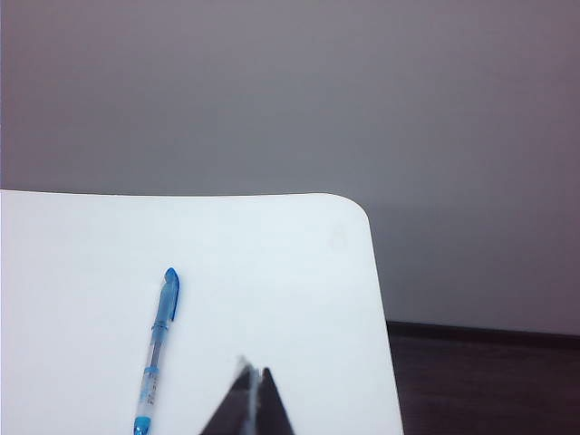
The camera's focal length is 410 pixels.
- Give me the depth of the cap at column 169, row 292. In cm, please. Digits only.
= 36.4
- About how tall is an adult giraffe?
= An adult giraffe is about 4.5 to 5.5 metres tall.
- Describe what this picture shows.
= A blue pen lies on a white tabletop with a rounded corner, with a plain greyish wall behind it, a dark floor to the right and a blurry dark gripper tip at the bottom edge.
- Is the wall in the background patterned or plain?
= Plain
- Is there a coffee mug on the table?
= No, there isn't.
